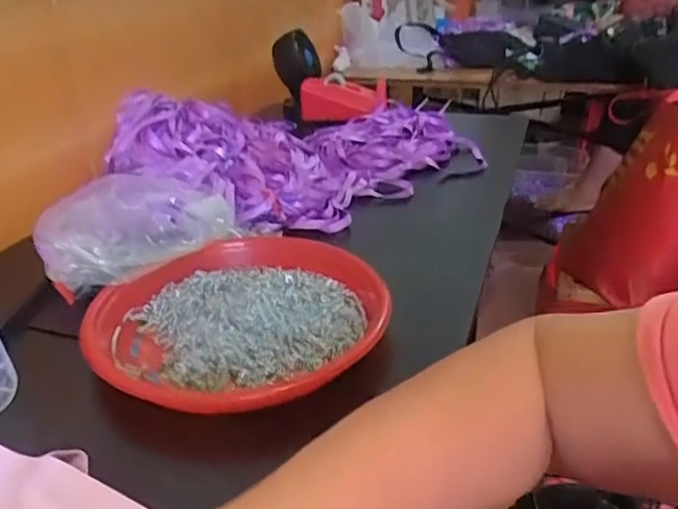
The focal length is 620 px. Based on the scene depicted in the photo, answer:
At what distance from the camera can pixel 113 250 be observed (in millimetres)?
546

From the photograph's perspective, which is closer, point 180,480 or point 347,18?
point 180,480

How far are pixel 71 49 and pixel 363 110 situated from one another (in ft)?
1.60

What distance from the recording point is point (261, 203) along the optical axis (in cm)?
67.0

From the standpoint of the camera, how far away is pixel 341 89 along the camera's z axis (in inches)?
40.41

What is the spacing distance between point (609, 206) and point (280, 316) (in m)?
0.78

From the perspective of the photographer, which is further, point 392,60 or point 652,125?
point 392,60

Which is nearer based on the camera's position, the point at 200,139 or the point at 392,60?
the point at 200,139

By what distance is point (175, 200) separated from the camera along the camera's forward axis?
0.62 m

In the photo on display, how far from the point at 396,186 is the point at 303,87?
1.245ft

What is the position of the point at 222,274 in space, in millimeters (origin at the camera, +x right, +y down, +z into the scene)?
(-108, 18, 576)

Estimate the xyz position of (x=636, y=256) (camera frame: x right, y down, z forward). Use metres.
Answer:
(0.505, 0.004, 1.056)

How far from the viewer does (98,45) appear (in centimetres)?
103.2

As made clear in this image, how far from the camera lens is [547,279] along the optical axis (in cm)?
122.5

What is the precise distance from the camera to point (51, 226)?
0.55 meters

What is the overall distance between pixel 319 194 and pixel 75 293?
274mm

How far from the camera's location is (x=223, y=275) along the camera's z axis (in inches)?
22.53

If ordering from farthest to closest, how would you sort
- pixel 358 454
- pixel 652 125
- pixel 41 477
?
pixel 652 125 > pixel 41 477 > pixel 358 454

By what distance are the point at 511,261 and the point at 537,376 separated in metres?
1.61

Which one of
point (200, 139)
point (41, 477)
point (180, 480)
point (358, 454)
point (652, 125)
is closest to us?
point (358, 454)

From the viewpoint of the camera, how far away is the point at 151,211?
61.0cm

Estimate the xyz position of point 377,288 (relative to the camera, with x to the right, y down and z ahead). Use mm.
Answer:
(33, 29, 527)

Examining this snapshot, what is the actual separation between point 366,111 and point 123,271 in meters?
0.61
